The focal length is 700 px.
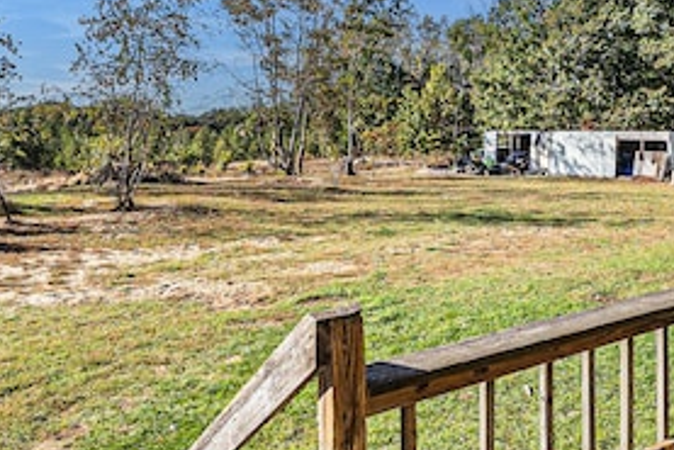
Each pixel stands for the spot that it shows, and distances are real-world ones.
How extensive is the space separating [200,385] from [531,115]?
2016 cm

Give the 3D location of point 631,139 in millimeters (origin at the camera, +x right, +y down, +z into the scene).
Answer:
(8437, -2402, 18592)

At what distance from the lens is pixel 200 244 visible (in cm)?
953

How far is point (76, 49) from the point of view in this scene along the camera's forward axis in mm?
12432

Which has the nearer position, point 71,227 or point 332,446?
point 332,446

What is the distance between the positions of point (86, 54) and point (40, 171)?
14.8 feet

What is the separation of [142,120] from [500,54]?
16692mm

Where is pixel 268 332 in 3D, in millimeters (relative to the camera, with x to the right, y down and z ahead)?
(-476, 824, 5935)

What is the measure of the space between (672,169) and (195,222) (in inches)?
496

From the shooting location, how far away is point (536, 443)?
12.1 feet

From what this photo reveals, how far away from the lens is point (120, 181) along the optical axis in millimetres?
12258

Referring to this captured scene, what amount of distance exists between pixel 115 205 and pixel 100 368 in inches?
281

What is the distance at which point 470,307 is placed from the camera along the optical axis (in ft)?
20.1

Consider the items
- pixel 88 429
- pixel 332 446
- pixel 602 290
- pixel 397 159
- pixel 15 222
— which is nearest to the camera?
pixel 332 446

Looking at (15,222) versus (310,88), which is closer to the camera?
(15,222)

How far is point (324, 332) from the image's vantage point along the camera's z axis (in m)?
1.57

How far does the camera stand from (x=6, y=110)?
11.4 m

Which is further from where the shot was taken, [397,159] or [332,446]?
[397,159]

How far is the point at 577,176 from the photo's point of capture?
65.8ft

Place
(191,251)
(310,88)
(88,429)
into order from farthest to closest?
(310,88) → (191,251) → (88,429)

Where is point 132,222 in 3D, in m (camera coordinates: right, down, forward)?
(-2.79, -0.10, 10.96)

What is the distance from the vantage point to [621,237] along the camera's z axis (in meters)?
9.20

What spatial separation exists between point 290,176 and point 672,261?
1312 cm
